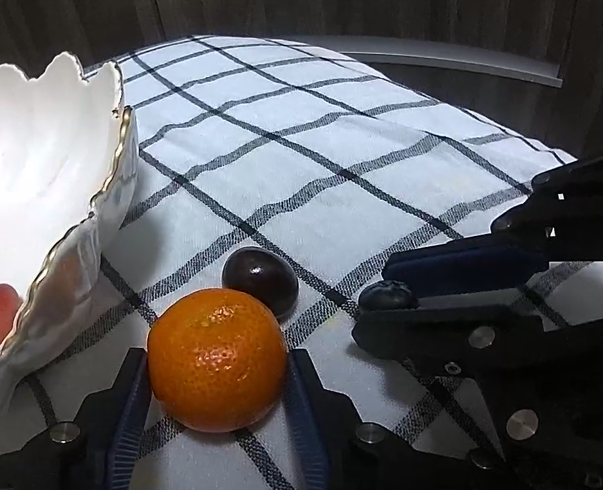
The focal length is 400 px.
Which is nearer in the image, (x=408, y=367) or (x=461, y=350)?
(x=461, y=350)

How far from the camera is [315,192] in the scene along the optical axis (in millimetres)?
189

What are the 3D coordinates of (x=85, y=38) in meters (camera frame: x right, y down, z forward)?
(-0.286, -0.299, 0.440)

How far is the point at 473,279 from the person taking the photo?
126 mm

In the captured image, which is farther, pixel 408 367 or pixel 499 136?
pixel 499 136

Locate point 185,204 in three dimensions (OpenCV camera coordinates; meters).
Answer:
(-0.056, -0.020, 0.188)

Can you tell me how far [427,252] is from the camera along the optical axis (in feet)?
0.435

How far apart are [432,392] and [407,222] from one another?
0.077m

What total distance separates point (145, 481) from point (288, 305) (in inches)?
3.10

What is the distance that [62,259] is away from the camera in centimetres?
8.0

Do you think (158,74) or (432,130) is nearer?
(432,130)

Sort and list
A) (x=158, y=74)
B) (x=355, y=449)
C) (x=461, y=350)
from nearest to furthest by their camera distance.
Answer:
(x=355, y=449), (x=461, y=350), (x=158, y=74)

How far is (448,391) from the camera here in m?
0.124

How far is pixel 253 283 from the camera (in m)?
0.133

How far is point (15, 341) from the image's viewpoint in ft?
0.239

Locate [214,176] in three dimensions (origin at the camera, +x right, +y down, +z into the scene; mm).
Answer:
(-45, -36, 201)

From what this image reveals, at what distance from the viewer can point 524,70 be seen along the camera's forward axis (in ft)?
1.563

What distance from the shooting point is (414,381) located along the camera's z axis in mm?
127

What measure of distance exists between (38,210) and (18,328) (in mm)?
140

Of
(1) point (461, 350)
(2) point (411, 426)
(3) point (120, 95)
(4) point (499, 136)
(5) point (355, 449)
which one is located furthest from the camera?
(4) point (499, 136)

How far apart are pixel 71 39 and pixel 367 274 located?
0.536 m

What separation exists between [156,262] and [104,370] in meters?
0.054

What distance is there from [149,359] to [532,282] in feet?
0.501
